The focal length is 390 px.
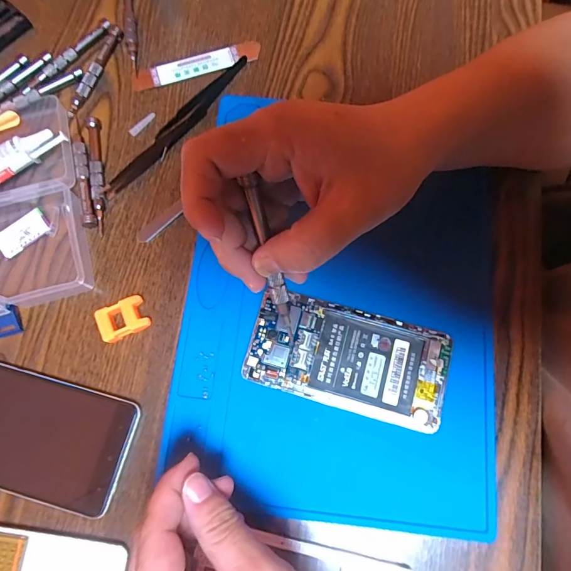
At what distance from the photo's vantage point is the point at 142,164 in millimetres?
328

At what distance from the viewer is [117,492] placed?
26.9 cm

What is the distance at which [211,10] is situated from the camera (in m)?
0.370

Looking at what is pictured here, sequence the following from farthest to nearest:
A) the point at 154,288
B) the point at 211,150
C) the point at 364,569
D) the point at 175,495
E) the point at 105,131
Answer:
the point at 105,131 > the point at 154,288 > the point at 364,569 > the point at 175,495 > the point at 211,150

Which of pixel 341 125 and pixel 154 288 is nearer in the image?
pixel 341 125

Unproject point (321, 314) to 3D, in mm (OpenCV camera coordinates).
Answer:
(27, 22, 290)

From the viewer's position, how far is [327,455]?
0.275 metres

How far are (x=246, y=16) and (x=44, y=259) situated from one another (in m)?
0.283

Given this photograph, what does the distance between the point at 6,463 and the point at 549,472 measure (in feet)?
1.227

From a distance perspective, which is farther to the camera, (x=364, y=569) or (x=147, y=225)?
(x=147, y=225)

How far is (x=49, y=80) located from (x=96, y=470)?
32.6 centimetres

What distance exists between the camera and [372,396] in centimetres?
27.7

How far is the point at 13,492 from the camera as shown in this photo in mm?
263

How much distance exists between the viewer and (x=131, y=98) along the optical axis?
0.346 meters

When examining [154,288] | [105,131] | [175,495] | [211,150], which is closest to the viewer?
[211,150]

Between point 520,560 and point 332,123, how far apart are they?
29.6cm

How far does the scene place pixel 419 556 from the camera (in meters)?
0.257

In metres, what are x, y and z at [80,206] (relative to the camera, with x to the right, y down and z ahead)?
(-0.164, -0.063, 0.314)

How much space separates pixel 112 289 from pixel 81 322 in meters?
0.033

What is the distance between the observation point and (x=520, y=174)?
12.28 inches

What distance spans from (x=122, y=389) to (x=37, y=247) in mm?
135

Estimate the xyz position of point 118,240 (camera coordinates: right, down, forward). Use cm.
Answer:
(-13.3, -3.6, 31.4)

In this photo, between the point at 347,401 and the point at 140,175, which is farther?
the point at 140,175
